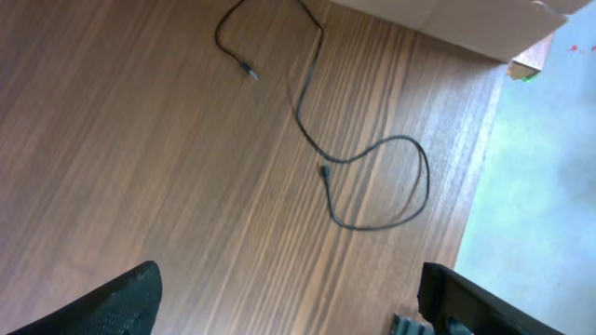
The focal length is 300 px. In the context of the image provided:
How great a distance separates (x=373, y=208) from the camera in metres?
0.42

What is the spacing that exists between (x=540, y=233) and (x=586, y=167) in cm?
36.9

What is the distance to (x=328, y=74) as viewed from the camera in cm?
44.5

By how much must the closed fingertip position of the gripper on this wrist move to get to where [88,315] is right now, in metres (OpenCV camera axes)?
(-0.042, -0.004, -0.033)

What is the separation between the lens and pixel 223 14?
457mm

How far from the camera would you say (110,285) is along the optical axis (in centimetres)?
7.4

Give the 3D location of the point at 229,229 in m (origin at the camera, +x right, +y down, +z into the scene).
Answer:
(-0.089, 0.085, 0.411)

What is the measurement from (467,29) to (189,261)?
0.50 metres

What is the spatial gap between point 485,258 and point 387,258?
1.10 m

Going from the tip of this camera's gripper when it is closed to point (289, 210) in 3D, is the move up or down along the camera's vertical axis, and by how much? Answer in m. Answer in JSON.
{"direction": "down", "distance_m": 0.025}

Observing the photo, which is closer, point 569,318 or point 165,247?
point 165,247

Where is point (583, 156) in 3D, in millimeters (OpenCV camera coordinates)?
(1276, -45, 1324)

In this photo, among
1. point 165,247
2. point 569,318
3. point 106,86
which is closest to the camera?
point 165,247

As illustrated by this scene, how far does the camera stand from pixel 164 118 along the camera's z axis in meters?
0.43

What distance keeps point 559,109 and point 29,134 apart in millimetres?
1841

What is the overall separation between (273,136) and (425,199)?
0.757 feet

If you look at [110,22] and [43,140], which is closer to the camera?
[43,140]

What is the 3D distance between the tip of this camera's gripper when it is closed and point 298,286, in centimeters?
33.1

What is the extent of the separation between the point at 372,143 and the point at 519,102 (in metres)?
1.31

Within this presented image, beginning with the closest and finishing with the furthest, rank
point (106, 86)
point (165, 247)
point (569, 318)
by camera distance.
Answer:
point (165, 247) < point (106, 86) < point (569, 318)

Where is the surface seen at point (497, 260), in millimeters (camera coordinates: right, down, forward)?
(844, 388, 1246)

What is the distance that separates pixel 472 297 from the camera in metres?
0.07

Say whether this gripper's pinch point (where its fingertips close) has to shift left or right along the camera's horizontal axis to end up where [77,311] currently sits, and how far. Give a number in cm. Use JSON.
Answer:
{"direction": "left", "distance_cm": 4.5}

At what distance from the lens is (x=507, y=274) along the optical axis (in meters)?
1.24

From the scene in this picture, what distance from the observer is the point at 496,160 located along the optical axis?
1.31 metres

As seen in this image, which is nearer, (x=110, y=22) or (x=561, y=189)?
(x=110, y=22)

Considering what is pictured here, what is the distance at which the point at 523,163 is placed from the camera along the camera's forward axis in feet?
4.31
